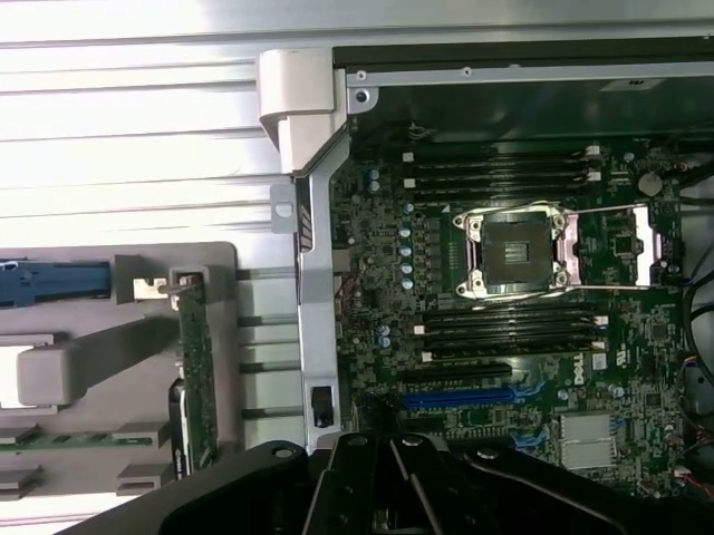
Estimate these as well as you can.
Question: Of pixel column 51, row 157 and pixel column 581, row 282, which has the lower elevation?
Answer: Pixel column 51, row 157 is lower.

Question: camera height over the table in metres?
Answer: It's 0.373 meters up.

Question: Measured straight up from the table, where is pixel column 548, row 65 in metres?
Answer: Its height is 0.166 meters.

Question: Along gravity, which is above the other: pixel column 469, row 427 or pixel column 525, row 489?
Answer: Pixel column 525, row 489 is higher.

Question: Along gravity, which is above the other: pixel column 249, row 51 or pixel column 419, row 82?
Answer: Pixel column 419, row 82 is higher.

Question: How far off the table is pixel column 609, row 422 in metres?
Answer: It's 0.019 meters up.

